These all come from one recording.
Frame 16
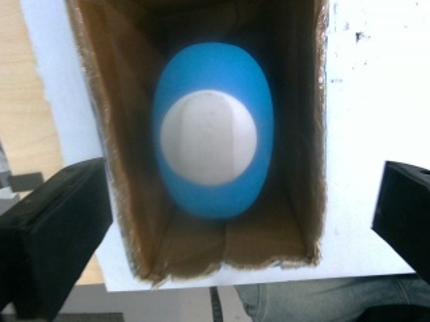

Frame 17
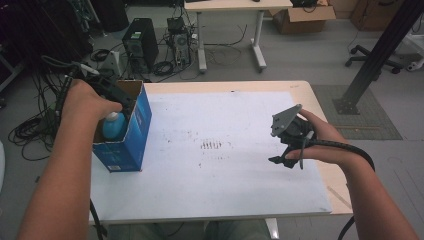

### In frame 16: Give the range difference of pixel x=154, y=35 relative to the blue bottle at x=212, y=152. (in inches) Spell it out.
Four inches.

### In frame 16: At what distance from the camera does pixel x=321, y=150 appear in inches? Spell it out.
Five inches.

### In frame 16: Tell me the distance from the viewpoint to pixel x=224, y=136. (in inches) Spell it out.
Five inches.

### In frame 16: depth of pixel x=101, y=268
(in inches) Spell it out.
Fourteen inches.

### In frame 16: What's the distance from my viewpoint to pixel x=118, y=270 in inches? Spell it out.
Fourteen inches.

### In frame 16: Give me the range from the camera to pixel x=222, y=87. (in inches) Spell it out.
Four inches.

